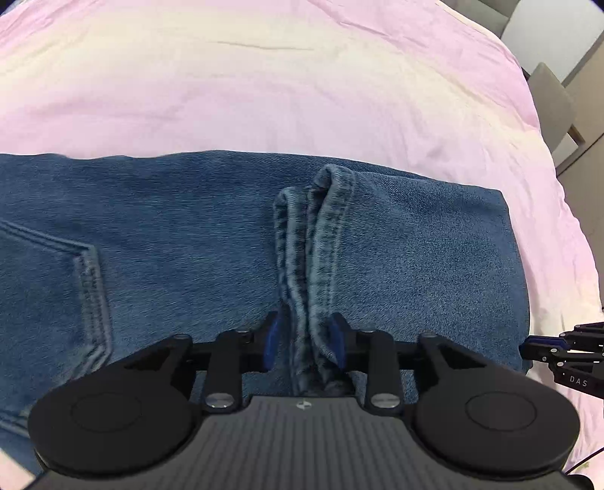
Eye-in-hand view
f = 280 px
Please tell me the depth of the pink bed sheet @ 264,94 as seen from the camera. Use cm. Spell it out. Twenty-four centimetres.
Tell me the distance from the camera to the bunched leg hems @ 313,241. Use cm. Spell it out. Fifteen centimetres.
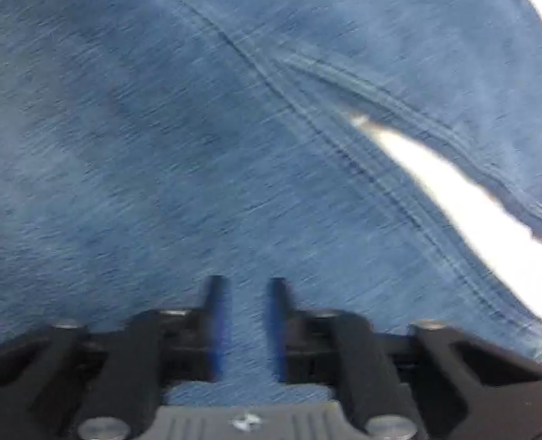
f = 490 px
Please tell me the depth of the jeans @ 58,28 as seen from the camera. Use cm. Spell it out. Twenty centimetres.
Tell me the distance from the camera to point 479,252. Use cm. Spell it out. Thirty centimetres.
